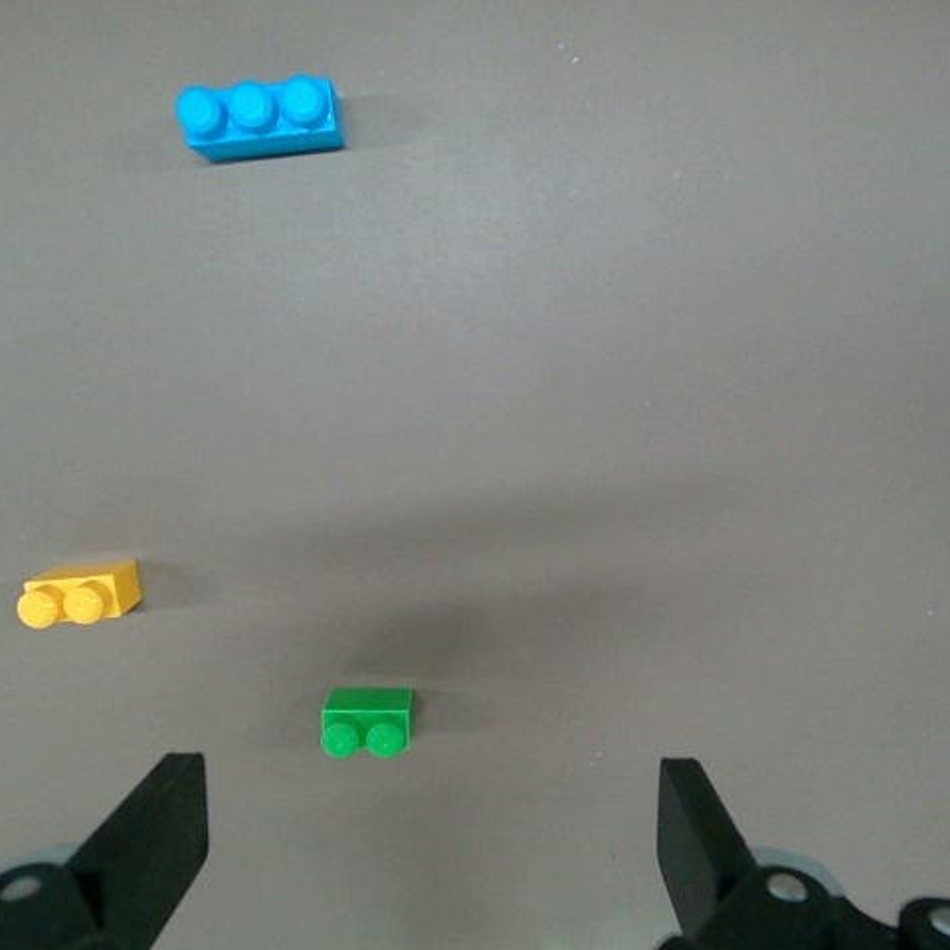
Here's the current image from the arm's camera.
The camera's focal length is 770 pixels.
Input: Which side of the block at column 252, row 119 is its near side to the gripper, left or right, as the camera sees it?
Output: Right.
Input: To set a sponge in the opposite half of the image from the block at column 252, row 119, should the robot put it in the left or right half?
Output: Right.
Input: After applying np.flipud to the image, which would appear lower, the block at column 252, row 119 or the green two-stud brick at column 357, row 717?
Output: The block.
